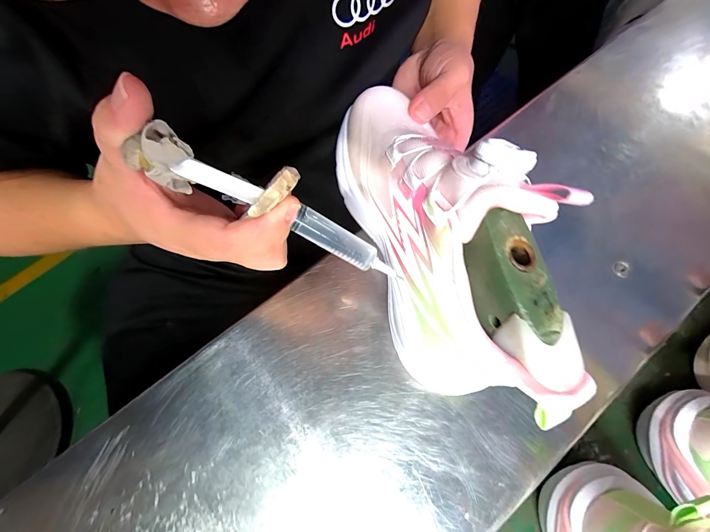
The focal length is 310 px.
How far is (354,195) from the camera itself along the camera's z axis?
24.8cm

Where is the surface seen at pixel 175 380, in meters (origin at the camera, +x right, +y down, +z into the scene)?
(-0.143, 0.092, 0.248)

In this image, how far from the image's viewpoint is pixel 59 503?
0.219 meters

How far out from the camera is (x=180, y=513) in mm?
218

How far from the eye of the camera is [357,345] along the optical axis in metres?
0.257

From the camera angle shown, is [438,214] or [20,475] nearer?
[438,214]

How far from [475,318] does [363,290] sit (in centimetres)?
11.8

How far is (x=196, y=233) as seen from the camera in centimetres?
16.4

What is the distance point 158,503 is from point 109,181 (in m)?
0.220

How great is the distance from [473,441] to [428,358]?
85 mm

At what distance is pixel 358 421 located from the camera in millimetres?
236

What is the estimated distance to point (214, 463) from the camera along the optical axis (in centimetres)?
22.9

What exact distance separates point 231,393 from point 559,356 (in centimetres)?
22.6

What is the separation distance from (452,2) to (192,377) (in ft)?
1.323

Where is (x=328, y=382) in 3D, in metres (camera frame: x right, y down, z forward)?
(-0.021, 0.093, 0.248)

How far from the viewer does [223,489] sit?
0.731 feet

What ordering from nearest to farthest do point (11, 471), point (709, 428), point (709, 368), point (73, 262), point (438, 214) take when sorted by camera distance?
point (438, 214), point (709, 428), point (709, 368), point (11, 471), point (73, 262)

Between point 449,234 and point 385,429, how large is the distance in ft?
0.523

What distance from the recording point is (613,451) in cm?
25.1

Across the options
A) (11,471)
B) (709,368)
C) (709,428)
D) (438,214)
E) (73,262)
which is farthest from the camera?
(73,262)

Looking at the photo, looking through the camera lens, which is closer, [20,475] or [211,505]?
[211,505]

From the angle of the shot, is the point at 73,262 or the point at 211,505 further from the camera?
the point at 73,262

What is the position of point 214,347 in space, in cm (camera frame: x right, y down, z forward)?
(-11.6, 6.8, 25.7)
